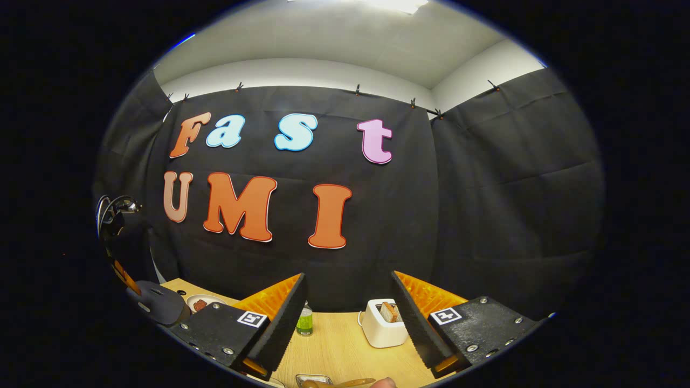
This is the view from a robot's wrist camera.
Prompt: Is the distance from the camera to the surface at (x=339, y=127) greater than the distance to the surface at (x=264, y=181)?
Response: yes

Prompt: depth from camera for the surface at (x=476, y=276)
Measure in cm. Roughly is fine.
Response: 50

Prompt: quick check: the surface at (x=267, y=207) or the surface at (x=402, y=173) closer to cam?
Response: surface at (x=267, y=207)

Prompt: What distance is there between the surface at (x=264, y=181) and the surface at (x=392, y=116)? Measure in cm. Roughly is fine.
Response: 78

